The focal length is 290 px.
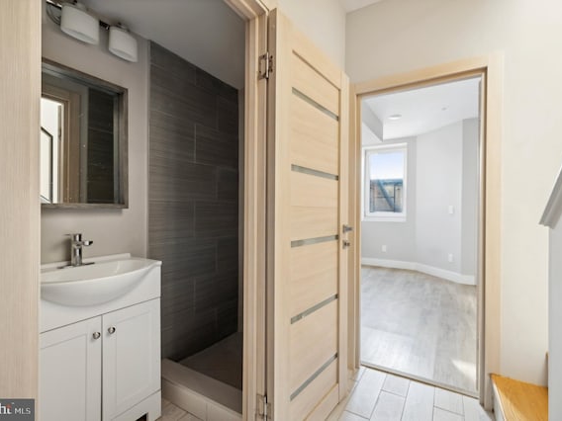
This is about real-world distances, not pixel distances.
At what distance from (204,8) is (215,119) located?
3.00 feet

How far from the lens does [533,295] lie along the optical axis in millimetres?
1620

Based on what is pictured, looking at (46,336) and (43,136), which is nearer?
(46,336)

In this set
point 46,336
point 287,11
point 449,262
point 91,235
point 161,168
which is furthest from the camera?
point 449,262

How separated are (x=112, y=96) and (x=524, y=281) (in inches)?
106

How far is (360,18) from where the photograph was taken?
6.94 ft

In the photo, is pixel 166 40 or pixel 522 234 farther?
pixel 166 40

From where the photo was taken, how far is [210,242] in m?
2.49

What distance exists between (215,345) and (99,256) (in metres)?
1.26

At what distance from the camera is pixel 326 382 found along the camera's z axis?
5.45 feet

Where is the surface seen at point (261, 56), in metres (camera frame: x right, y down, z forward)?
(-0.09, -0.69, 1.30)

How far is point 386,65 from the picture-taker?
2.01m

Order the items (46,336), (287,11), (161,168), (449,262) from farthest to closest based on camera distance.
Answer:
(449,262) → (161,168) → (287,11) → (46,336)

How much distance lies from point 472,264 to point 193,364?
4.35 m

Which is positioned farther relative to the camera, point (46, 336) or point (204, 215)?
point (204, 215)

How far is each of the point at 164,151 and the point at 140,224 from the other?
55 centimetres

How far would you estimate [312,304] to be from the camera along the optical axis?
1.54m

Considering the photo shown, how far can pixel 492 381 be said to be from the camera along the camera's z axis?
1.67 meters

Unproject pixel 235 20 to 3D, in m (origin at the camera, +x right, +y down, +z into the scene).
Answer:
(-0.28, -1.18, 1.81)

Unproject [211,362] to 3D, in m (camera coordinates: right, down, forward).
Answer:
(-0.54, 1.16, 2.23)

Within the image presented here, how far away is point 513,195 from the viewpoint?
1.66 m

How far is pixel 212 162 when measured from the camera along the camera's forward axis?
2490mm

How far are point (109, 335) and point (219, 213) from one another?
1.33 meters
